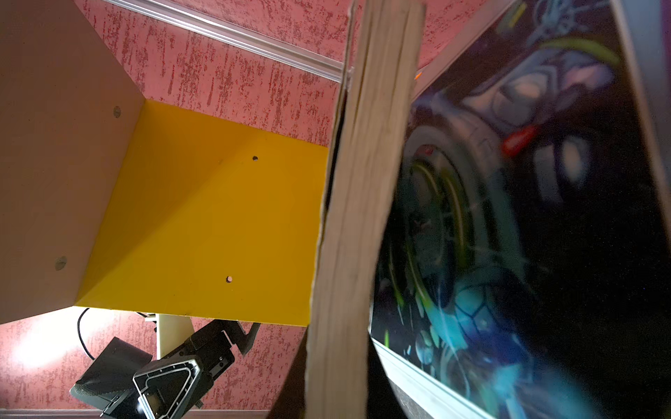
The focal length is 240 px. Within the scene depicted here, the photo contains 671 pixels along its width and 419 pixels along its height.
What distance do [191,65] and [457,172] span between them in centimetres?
66.0

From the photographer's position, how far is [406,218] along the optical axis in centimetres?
16.7

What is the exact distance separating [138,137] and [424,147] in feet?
0.925

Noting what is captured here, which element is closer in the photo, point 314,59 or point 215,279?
point 215,279

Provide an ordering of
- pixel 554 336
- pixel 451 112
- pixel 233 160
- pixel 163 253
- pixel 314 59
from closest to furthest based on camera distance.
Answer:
pixel 554 336
pixel 451 112
pixel 163 253
pixel 233 160
pixel 314 59

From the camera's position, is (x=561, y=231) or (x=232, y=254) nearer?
(x=561, y=231)

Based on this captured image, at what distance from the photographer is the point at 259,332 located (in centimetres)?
72.5

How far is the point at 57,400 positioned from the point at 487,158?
43.57 inches

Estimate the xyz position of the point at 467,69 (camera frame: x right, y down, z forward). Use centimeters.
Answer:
(7.6, -7.0, 13.2)

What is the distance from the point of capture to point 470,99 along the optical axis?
126 mm

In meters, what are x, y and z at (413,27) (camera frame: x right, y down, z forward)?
(0.021, -0.043, 0.061)

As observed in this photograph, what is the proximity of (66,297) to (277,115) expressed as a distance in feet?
1.707

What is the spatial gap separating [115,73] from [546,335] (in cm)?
32.5

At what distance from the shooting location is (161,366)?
23.0cm

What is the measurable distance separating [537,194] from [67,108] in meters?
0.284

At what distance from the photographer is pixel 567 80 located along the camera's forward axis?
8.4cm

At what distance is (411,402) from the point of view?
0.422ft

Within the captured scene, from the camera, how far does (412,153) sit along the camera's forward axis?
172mm

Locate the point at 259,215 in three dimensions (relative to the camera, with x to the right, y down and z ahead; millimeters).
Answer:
(-81, 12, 266)

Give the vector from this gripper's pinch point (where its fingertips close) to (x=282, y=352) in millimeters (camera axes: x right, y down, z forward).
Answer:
(-152, 392, 656)

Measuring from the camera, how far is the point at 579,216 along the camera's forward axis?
0.242 feet

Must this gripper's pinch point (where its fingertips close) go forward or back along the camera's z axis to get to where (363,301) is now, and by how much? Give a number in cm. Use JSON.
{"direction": "back", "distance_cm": 3.4}

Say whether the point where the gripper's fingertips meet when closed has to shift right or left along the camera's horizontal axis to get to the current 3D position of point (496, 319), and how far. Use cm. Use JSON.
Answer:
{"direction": "right", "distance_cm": 6.6}

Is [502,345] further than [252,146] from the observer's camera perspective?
No

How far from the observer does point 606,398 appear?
6.2 centimetres

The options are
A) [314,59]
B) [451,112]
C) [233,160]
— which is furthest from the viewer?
[314,59]

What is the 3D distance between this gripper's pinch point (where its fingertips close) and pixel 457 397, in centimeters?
6.3
